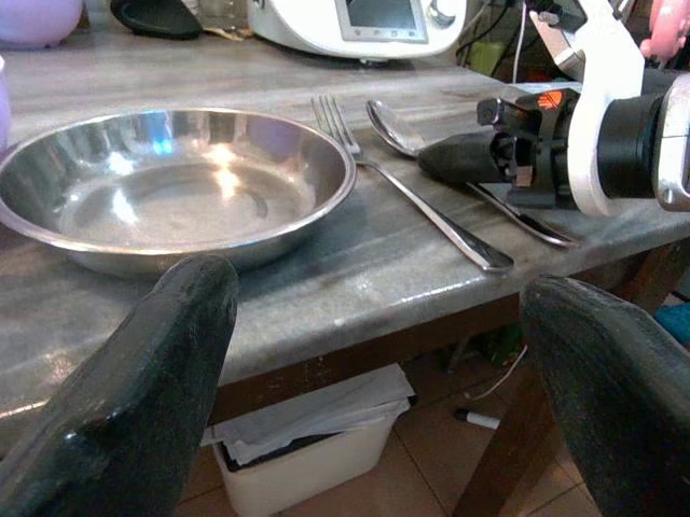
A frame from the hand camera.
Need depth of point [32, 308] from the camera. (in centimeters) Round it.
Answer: 17 centimeters
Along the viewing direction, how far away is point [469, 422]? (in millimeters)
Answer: 965 millimeters
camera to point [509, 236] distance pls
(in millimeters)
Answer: 233 millimeters
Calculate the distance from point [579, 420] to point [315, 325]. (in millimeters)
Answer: 111 millimeters
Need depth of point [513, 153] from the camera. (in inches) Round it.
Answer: 9 inches
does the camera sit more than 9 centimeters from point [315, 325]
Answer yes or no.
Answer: yes
